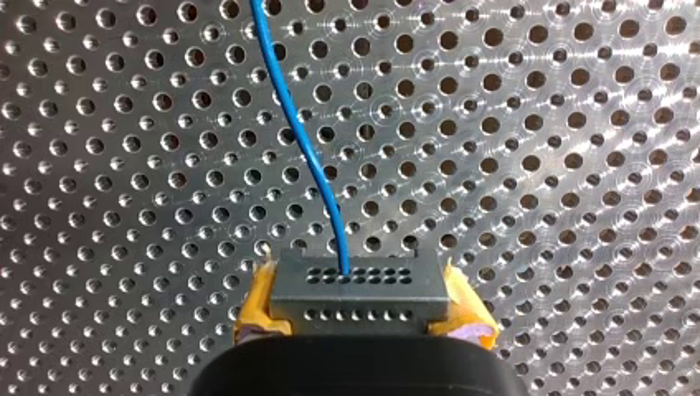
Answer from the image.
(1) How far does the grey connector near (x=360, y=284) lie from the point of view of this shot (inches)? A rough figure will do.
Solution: The depth is 5 inches.
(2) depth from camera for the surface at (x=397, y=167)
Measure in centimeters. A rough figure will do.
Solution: Its depth is about 25 centimeters.
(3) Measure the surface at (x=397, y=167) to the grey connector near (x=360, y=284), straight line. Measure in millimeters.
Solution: Approximately 141 millimeters.
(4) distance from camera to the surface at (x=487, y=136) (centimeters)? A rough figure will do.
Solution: About 24 centimeters.
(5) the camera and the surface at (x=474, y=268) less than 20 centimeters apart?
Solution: No.
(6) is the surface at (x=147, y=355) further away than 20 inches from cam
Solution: No.
